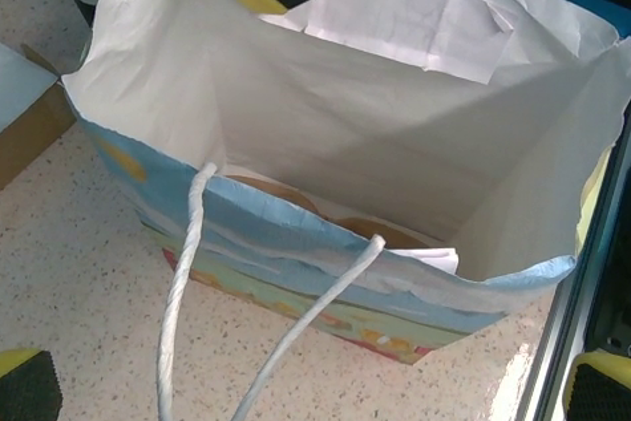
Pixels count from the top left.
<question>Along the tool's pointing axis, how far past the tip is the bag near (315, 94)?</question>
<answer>26.0 centimeters</answer>
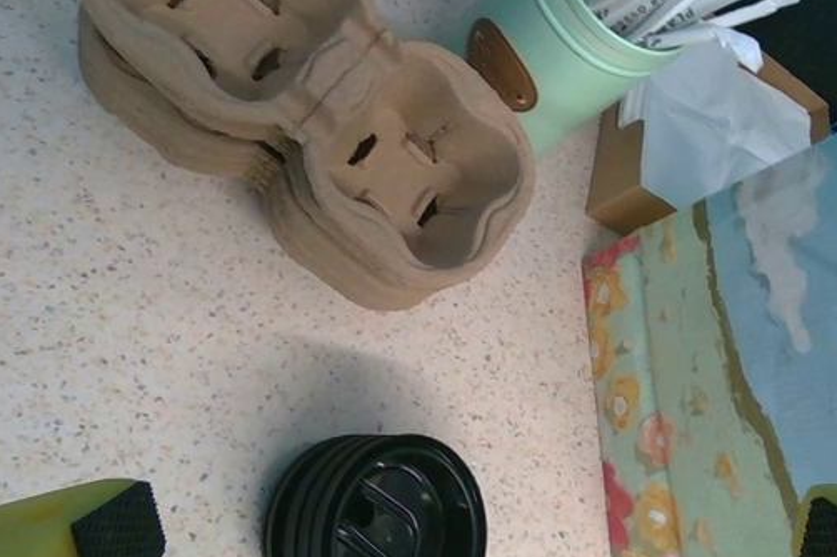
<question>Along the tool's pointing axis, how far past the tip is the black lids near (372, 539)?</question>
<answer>13.9 centimeters</answer>
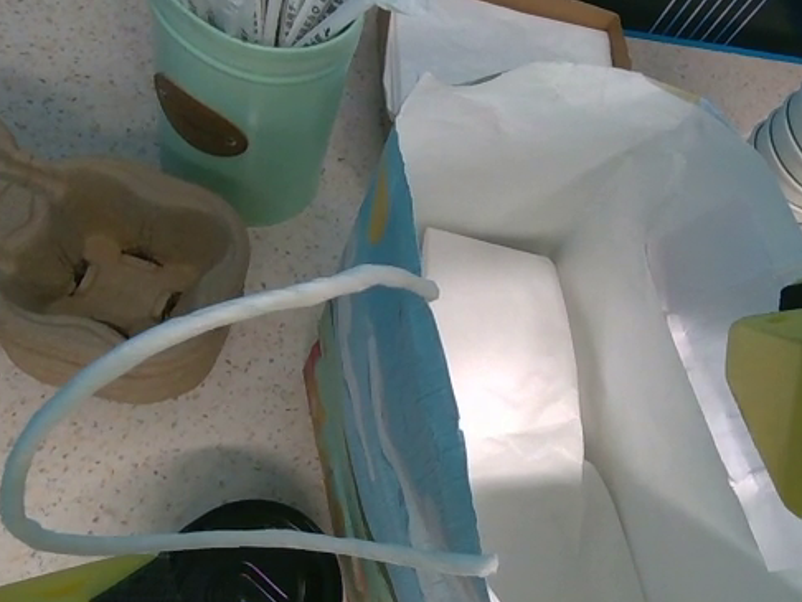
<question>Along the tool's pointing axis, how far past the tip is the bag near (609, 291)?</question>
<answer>20.1 centimeters</answer>
